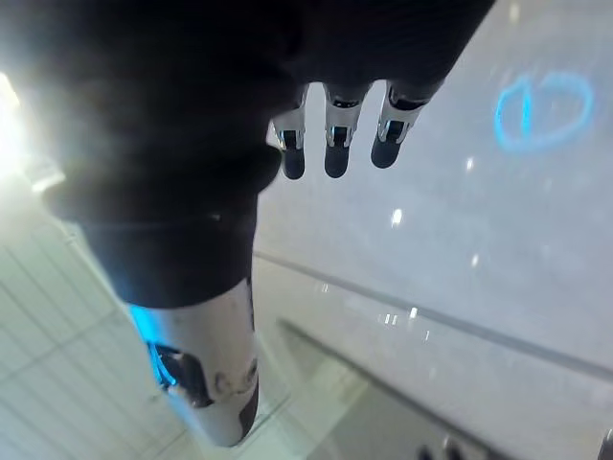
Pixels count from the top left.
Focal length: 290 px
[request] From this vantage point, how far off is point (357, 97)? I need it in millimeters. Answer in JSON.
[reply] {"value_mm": 104}
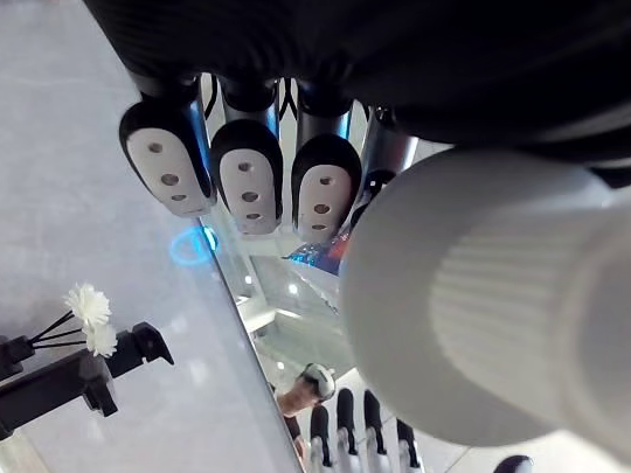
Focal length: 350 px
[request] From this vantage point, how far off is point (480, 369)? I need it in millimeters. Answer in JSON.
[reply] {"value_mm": 68}
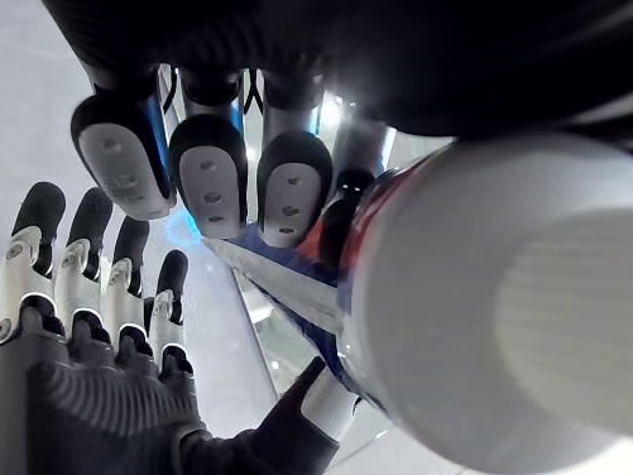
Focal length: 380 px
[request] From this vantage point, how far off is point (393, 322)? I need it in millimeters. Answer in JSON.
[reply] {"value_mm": 69}
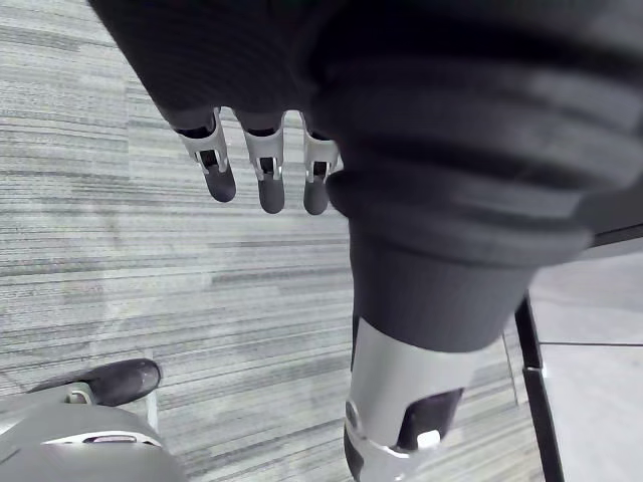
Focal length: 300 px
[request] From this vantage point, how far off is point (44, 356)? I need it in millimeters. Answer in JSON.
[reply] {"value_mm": 469}
